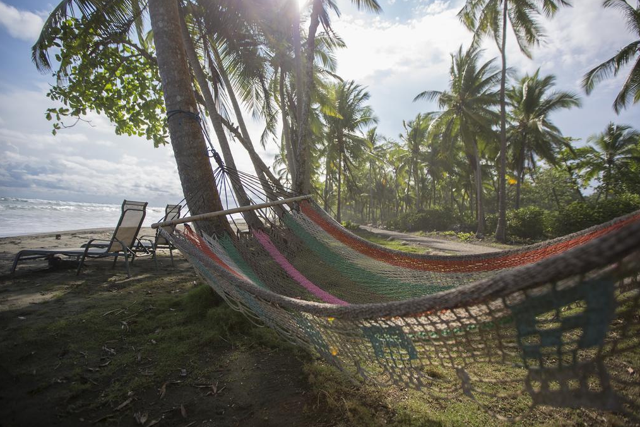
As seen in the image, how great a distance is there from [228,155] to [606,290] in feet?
17.2

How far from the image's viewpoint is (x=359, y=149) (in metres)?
12.6

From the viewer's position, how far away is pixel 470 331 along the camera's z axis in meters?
0.77

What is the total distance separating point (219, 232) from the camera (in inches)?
95.3

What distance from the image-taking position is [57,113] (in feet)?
12.9

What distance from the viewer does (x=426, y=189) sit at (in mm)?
24332

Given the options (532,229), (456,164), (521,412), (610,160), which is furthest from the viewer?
(456,164)

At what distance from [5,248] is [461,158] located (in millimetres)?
20479

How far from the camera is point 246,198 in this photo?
2983mm

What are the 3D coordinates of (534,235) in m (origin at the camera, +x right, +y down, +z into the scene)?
(6.85, 0.72, 8.67)

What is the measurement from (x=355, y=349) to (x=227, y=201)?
6.36 feet

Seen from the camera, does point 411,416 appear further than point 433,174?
No

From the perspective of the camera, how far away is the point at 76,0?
3.91m

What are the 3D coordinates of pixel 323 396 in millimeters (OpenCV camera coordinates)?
(16, 855, 1268)

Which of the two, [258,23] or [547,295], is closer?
[547,295]

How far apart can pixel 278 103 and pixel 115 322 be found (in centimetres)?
691

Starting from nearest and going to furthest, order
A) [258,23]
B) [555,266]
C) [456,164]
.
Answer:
[555,266] < [258,23] < [456,164]

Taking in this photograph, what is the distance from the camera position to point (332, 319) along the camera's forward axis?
3.40ft

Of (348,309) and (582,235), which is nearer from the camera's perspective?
(348,309)

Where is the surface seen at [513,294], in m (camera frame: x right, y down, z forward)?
(0.45, 0.19, 0.63)

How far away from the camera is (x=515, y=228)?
905 centimetres

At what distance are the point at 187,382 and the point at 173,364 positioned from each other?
19 centimetres

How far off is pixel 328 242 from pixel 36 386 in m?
1.95
